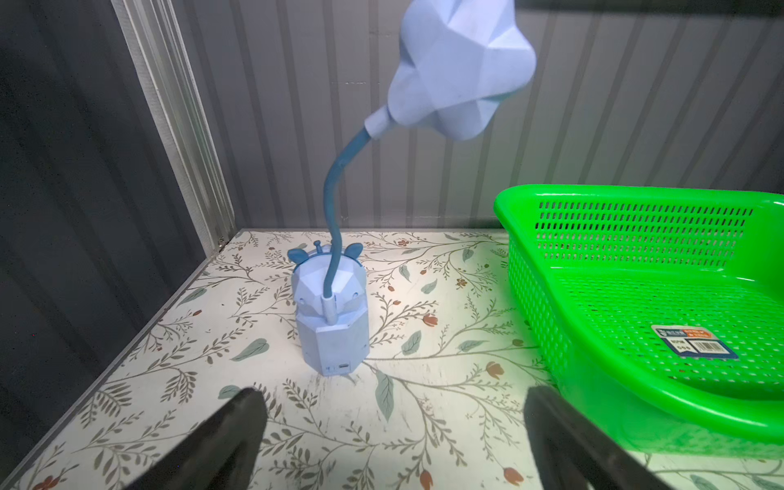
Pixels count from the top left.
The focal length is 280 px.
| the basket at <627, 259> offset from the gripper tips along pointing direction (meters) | 0.235 |
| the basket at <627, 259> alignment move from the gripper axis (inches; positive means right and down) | [11.6, 3.3] |
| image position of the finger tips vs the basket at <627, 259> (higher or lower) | lower |
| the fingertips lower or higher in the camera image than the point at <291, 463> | higher |
